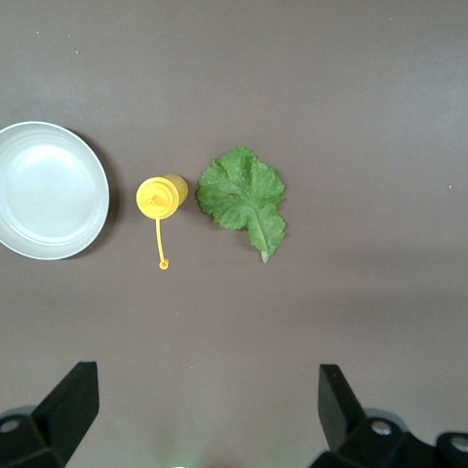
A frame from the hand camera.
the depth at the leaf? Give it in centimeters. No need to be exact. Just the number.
55
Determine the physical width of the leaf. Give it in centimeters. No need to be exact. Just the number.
14
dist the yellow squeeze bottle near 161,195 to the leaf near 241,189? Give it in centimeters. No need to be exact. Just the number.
16
